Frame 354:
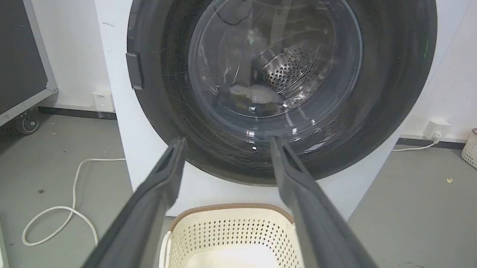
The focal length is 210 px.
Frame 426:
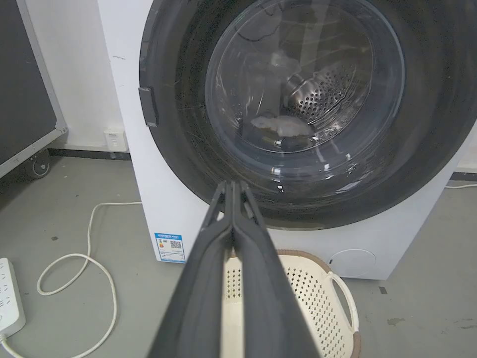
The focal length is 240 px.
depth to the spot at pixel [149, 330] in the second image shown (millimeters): 541
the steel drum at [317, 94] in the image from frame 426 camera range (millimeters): 425
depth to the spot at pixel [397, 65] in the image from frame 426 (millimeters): 346
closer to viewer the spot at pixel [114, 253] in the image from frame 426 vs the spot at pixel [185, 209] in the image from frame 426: spot at pixel [185, 209] in the image from frame 426
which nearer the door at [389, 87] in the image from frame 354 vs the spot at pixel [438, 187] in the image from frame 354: door at [389, 87] in the image from frame 354
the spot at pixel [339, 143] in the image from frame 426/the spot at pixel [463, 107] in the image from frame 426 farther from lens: spot at pixel [339, 143] in the image from frame 426
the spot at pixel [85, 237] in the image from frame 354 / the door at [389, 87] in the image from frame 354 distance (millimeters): 802
